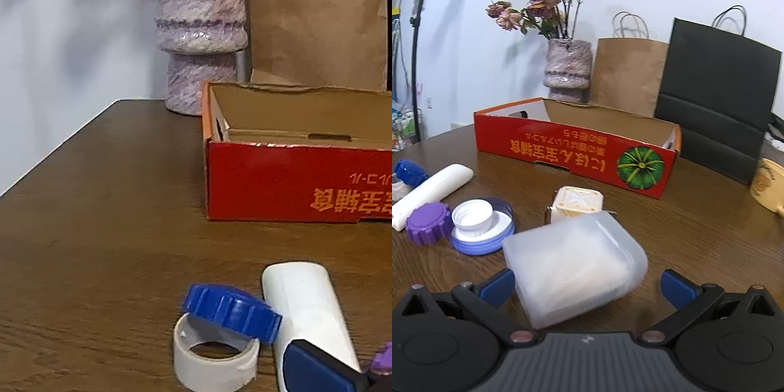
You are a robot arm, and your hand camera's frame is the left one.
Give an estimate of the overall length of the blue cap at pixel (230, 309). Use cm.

5.2 centimetres

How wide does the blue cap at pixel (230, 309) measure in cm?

2.1 centimetres

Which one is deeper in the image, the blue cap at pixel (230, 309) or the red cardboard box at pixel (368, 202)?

The red cardboard box

